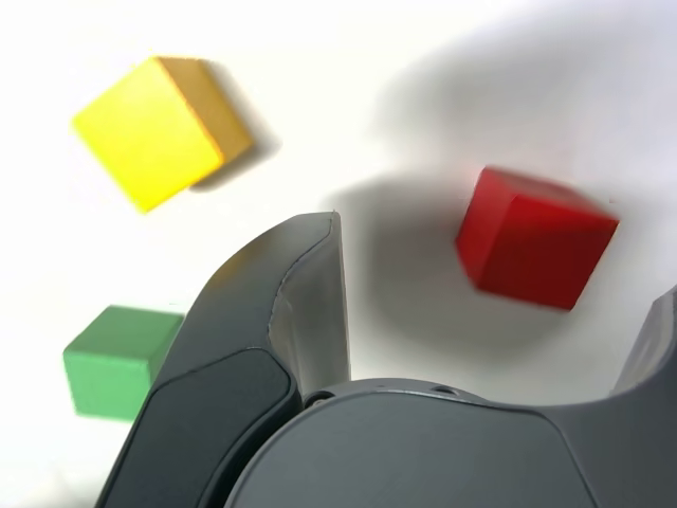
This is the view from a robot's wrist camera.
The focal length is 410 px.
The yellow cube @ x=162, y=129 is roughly 54 mm across.
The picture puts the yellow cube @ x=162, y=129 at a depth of 138 mm.
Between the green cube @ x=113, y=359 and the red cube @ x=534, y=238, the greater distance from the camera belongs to the green cube.
